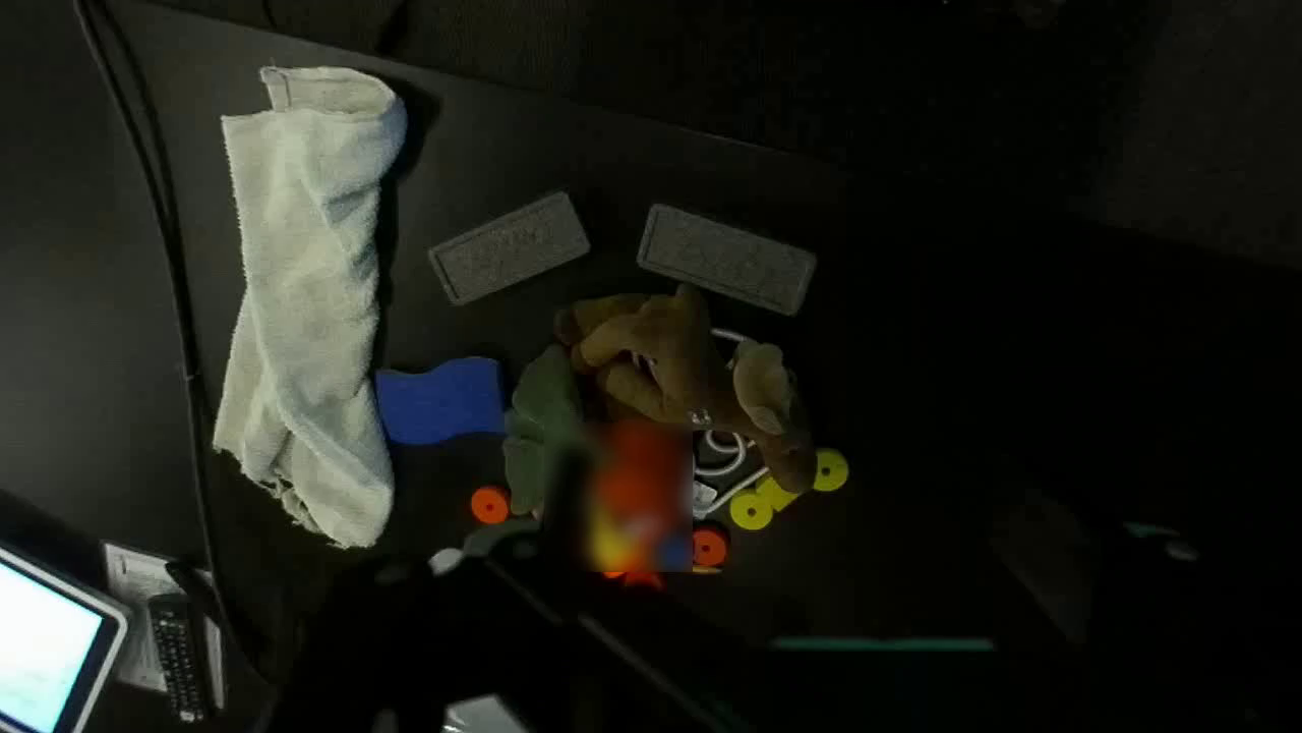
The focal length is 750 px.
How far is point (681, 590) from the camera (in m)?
0.674
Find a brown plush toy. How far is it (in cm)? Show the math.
Pixel: (694, 395)
Edge pixels: (571, 307), (806, 421)
Size in the image = √((806 - 571)² + (421 - 307)²) = 261 px
Physical size ≈ 20.1 cm
Depth = focal length · physical size / size in the image = 750 · 20.1 / 261 = 57.8 cm
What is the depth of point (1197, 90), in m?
1.130
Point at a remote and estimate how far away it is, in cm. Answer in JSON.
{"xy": [169, 607], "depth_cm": 76.1}
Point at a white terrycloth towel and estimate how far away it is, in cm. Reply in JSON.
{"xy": [313, 149], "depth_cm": 55.5}
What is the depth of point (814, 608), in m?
0.657
